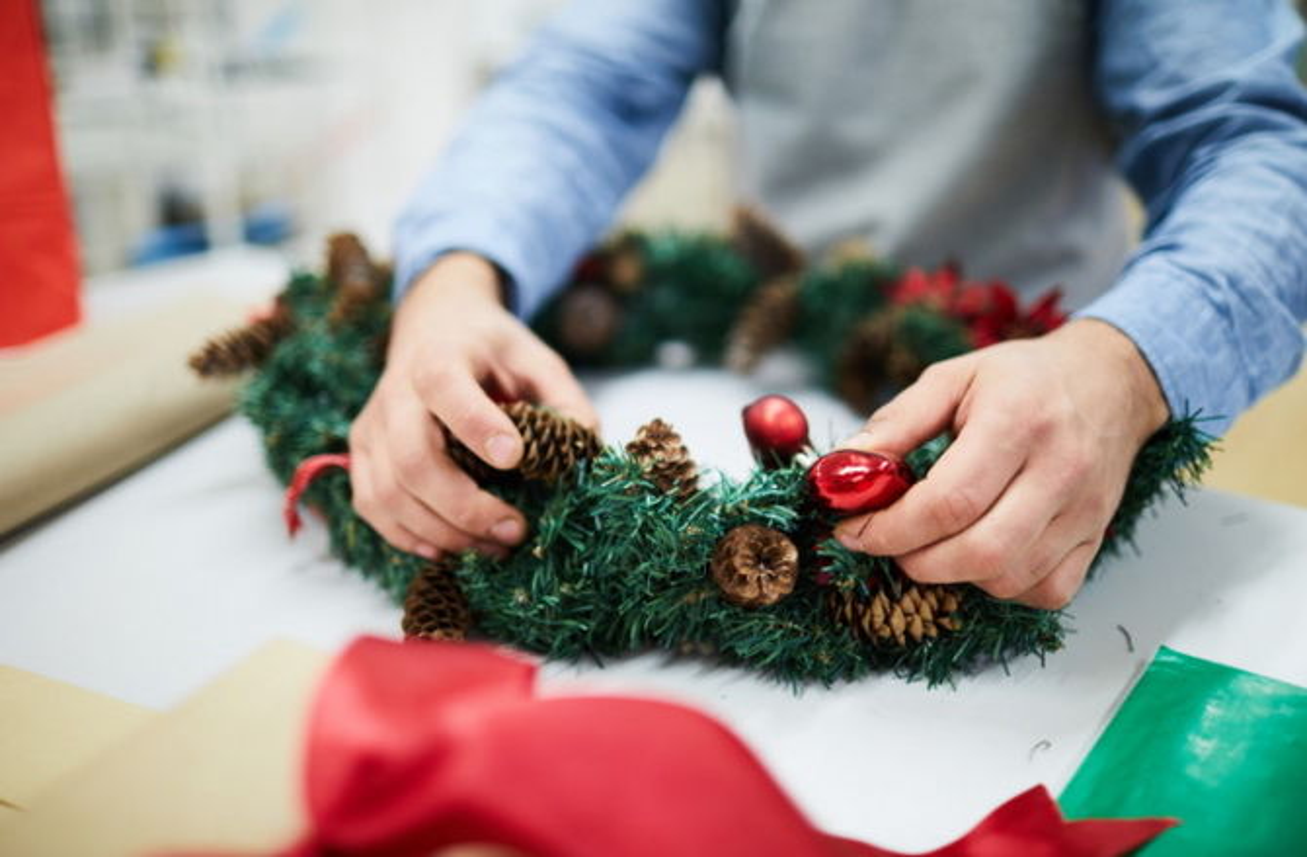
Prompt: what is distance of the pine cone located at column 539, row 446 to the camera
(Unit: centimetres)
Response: Approximately 44.1 cm.

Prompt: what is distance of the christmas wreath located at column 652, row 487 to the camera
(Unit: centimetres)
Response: Approximately 42.8 cm.

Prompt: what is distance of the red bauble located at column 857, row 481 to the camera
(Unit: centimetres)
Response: Approximately 40.5 cm.

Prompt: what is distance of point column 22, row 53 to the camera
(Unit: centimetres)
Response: Approximately 62.8 cm.

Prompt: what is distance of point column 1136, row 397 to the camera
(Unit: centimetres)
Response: Approximately 44.9 cm.

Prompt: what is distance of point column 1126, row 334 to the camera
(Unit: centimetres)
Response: Approximately 46.6 cm.

